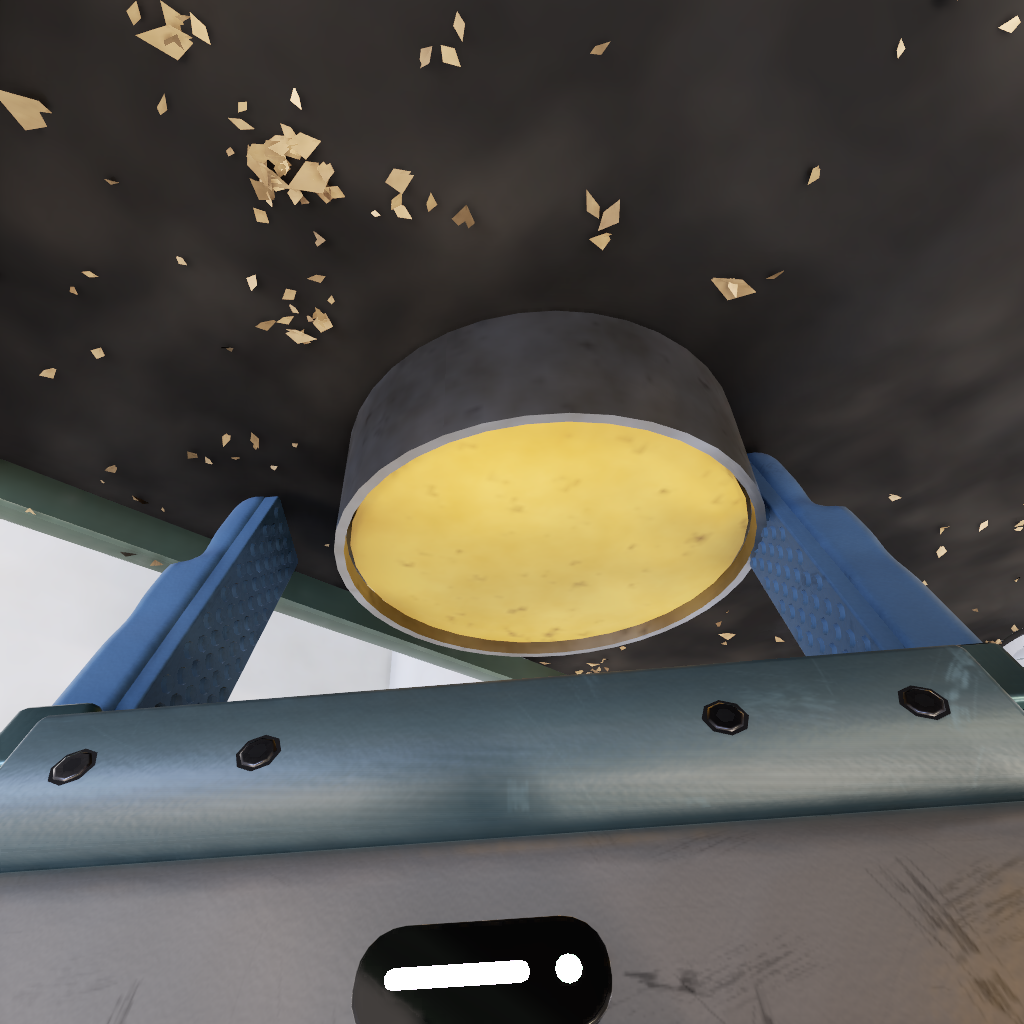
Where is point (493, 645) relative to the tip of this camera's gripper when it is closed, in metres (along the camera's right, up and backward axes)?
(-0.004, -0.038, -0.016)

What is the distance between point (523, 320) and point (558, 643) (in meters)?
0.095

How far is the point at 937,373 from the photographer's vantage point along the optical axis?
0.143 m

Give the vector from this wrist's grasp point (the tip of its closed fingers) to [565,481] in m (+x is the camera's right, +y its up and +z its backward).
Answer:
(0.012, 0.006, 0.037)

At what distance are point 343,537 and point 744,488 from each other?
83 mm

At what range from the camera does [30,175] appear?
103mm

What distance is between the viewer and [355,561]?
0.481ft

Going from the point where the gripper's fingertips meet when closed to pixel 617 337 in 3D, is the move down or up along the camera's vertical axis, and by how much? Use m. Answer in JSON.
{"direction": "up", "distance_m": 0.033}

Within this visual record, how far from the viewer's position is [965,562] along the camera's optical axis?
8.12 inches

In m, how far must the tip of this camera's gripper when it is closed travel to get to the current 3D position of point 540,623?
0.033

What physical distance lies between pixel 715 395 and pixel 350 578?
88mm

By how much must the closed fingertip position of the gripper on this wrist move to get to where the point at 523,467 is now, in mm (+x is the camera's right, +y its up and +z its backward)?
(4, 8, 41)

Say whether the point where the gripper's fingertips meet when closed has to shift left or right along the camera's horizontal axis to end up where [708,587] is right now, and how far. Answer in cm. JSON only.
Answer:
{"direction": "right", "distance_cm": 5.1}

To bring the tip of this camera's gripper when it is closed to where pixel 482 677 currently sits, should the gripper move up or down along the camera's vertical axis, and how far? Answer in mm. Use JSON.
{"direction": "down", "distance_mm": 61}

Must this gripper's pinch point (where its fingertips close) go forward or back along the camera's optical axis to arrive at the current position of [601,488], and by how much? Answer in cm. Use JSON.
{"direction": "back", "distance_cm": 3.5}

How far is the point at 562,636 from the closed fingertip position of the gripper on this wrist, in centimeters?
4.1

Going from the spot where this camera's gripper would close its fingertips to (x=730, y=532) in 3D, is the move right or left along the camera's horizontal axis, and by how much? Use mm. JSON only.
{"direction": "right", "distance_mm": 50}

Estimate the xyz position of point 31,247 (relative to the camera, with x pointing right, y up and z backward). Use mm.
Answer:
(-83, 46, -112)

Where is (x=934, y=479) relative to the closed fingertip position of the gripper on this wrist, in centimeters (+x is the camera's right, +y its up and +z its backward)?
(11.4, 0.8, -0.8)

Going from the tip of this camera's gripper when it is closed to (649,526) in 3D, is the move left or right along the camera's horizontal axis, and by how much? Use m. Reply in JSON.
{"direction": "right", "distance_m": 0.031}
